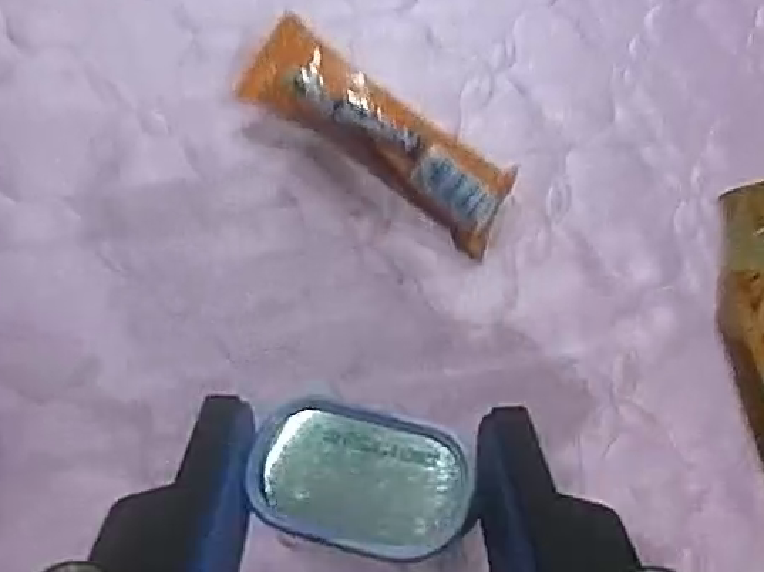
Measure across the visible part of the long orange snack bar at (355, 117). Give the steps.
True span ≈ 10.7 cm
Endpoints: (259, 51), (496, 214)
Span in the image = √((496 - 259)² + (214 - 51)²) = 288 px
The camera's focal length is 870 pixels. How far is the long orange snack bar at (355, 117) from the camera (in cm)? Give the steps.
Distance from the camera = focal length × true span / span in the image = 870 × 10.7 / 288 = 32.3 cm
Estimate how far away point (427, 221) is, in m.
0.313
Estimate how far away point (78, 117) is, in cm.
31.8
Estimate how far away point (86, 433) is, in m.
0.256
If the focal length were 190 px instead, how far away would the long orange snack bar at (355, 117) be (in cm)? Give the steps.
Distance from the camera = focal length × true span / span in the image = 190 × 10.7 / 288 = 7.1 cm
